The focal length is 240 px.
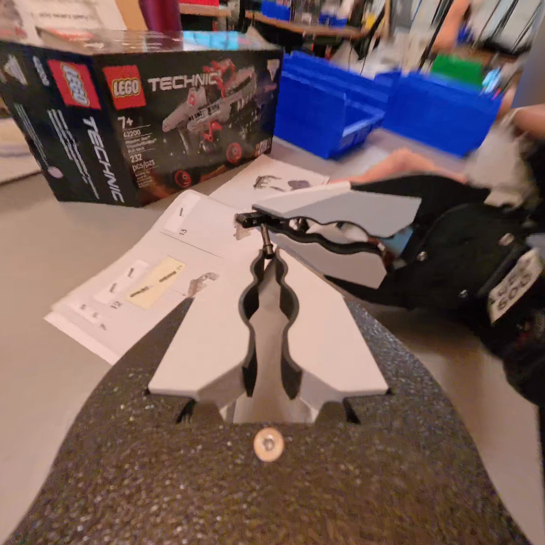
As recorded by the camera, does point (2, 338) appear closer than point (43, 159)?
Yes

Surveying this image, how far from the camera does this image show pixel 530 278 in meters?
0.120

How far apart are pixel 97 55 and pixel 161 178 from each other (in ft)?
0.382

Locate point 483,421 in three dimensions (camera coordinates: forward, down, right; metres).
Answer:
(0.190, 0.118, 0.166)

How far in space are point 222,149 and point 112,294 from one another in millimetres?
248

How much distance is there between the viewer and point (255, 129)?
38.2cm

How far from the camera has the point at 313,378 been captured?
67 millimetres

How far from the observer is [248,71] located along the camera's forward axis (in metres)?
0.315

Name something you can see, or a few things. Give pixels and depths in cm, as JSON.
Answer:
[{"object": "small black pin", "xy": [266, 241], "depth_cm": 15.1}, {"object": "grey table", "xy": [44, 239], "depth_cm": 24.1}, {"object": "black set box", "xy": [132, 114], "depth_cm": 23.5}, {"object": "open instruction booklet", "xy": [157, 280], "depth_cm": 22.7}]

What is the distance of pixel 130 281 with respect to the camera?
22.2cm

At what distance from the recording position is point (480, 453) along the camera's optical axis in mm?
174

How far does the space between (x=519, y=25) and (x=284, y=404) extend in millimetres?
5461

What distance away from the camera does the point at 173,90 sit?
0.254 m

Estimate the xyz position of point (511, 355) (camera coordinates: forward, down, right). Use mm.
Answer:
(105, 36, 104)

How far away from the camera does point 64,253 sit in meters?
0.234

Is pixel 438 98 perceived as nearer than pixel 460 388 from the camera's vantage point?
No

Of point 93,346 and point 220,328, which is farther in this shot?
point 93,346

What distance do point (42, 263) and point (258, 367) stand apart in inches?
8.72
